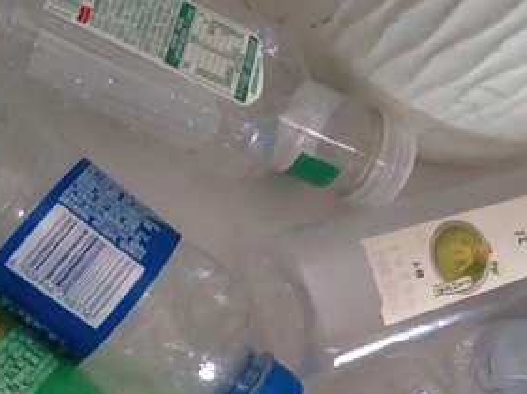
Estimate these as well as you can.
<question>Is the blue label at 90,248 narrow enough to fit in a gripper that opens to 1 inch?</question>
<answer>No.</answer>
<question>In the picture, is the blue label at 90,248 further left or further right than the white label at 436,263?</question>
<answer>Left.</answer>
